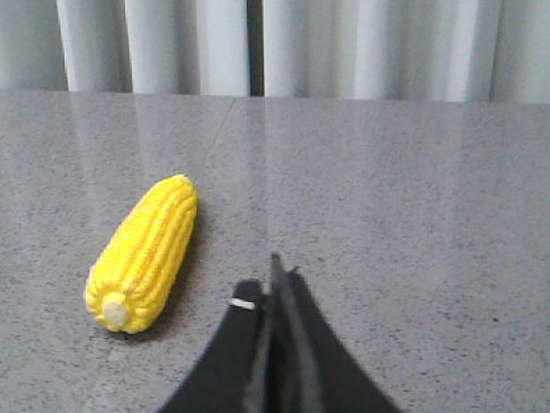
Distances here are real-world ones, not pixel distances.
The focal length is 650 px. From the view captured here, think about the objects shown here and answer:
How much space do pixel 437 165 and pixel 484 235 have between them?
127mm

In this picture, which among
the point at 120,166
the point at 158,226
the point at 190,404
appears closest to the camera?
the point at 190,404

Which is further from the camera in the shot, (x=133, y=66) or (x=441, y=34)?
(x=133, y=66)

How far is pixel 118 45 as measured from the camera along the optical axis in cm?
83.0

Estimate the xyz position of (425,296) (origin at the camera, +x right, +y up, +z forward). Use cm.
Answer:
(10.1, -6.0, 44.8)

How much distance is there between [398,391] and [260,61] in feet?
1.732

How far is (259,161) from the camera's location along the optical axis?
25.16 inches

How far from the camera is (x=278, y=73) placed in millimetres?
805

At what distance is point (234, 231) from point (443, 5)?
410 mm

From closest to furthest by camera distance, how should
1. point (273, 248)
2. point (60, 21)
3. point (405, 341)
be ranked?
point (405, 341) < point (273, 248) < point (60, 21)

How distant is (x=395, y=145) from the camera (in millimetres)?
668

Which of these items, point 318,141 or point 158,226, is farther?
point 318,141

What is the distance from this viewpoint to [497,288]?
0.455m

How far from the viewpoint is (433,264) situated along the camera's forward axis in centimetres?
48.1

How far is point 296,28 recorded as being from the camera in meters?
0.780

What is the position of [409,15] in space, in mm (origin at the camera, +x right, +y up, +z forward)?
(161, 229, 766)

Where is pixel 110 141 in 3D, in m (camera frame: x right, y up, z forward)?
(-0.175, 0.069, 0.685)

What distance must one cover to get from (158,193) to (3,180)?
20.4 cm

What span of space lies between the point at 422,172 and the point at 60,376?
0.373 m

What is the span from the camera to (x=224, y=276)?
468 millimetres

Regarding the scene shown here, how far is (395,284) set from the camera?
1.506 ft

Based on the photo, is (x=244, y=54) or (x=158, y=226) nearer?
(x=158, y=226)

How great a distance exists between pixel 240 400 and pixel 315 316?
24mm
